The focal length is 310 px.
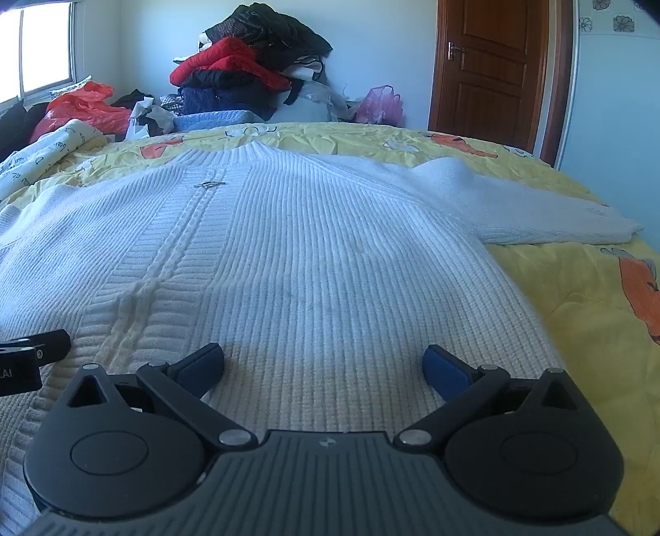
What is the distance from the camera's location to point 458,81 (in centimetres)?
168.7

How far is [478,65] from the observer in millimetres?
1578

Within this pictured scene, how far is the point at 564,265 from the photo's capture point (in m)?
0.202

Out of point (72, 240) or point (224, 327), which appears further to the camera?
point (72, 240)

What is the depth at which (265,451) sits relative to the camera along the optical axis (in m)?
0.052

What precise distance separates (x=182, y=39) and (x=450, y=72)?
2.030 meters

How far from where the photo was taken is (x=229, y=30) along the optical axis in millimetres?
1256

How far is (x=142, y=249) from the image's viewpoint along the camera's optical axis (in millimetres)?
208

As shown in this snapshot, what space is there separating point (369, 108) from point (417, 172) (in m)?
1.669

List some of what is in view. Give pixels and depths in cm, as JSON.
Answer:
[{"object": "white ribbed knit cardigan", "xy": [314, 248], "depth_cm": 20.9}, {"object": "small metal clasp", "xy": [210, 184], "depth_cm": 30.6}, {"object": "brown door", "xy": [491, 62], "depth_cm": 153.9}]

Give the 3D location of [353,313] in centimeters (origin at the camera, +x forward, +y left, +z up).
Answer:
(16.2, -1.4, -2.0)

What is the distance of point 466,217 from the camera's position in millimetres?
246

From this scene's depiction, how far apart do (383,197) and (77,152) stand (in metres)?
0.690

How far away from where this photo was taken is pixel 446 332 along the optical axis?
151mm

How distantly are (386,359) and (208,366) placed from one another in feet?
0.264

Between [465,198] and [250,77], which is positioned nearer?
[465,198]

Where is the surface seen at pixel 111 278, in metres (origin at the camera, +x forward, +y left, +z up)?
(0.179, 0.153, -0.003)
